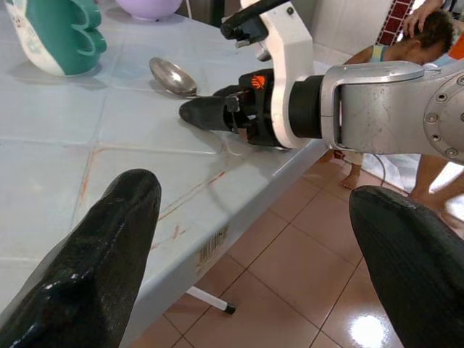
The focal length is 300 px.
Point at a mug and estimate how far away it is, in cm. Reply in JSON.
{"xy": [60, 38], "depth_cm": 29.5}
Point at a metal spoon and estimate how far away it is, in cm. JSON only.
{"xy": [168, 74], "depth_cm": 32.4}
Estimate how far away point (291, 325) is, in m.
0.85
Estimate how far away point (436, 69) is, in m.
0.17
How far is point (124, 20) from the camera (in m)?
0.54
